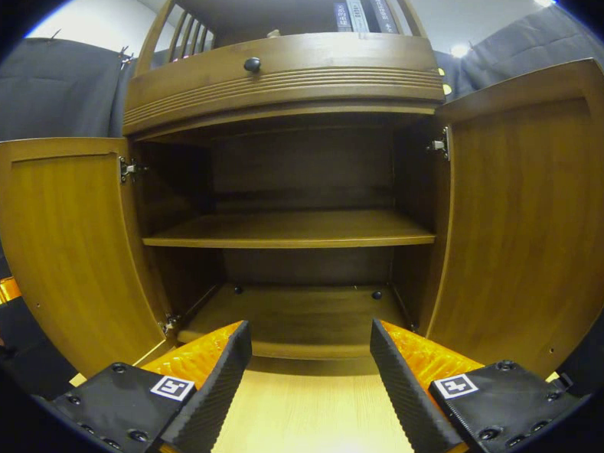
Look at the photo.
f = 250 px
In this image, the depth of the spot at pixel (283, 247) is roughly 0.374 meters.
The distance from the spot at pixel (433, 347) to the spot at pixel (383, 219) is 0.400 meters.
The camera sees the spot at pixel (383, 219) at a depth of 0.476 meters.
Looking through the camera, the spot at pixel (433, 347) is about 0.097 meters away.
The estimated depth of the spot at pixel (164, 324) from the camera is 0.449 meters.
distance from the spot at pixel (107, 270) to the spot at pixel (135, 100) is roughly 0.342 meters
The image puts the spot at pixel (135, 100) at a depth of 0.311 meters.
From the look of it, the spot at pixel (107, 270) is 0.314 meters from the camera.
